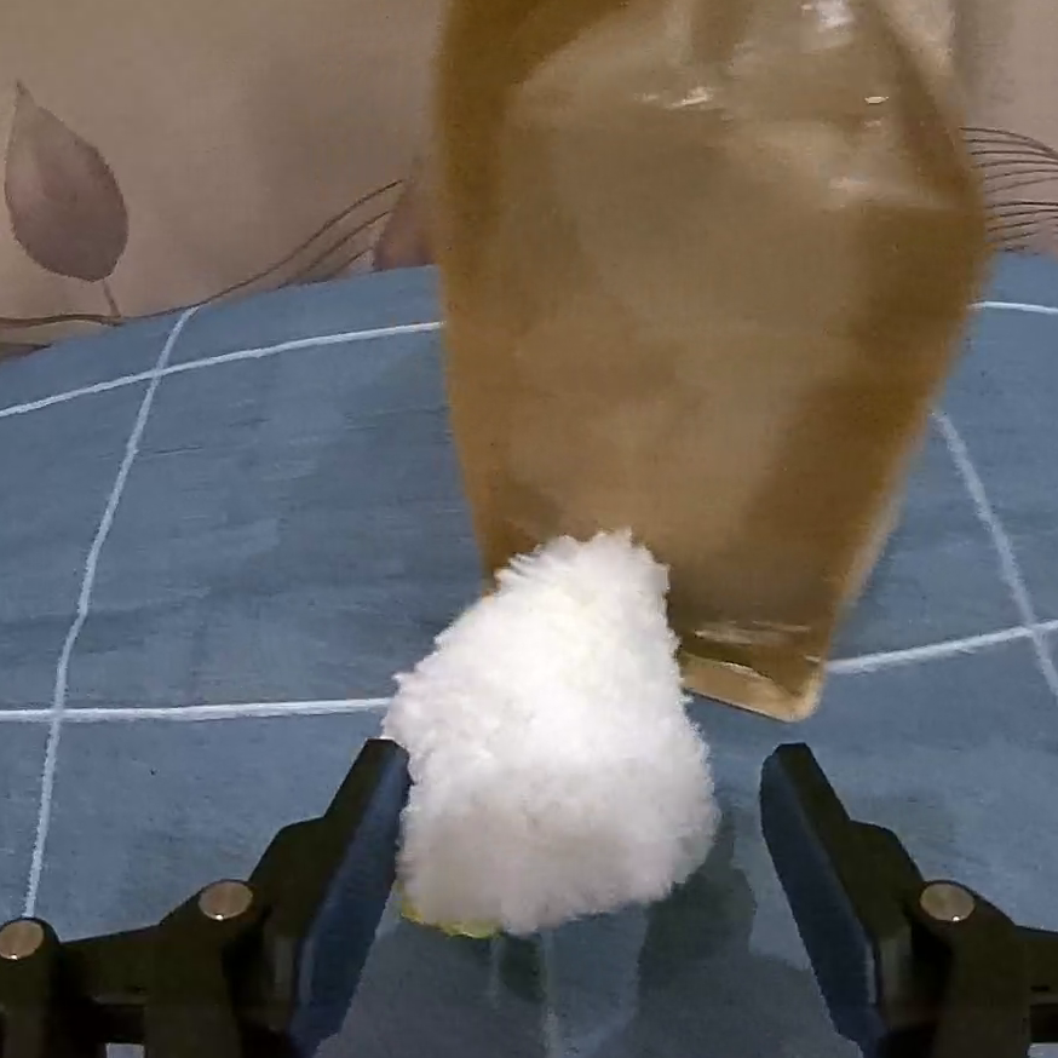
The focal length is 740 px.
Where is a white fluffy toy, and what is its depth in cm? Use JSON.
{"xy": [557, 743], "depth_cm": 10.8}
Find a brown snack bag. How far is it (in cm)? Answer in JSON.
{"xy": [696, 229], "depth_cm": 7.5}
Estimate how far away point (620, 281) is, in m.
0.085
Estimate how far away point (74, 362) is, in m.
0.234
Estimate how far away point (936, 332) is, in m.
0.069
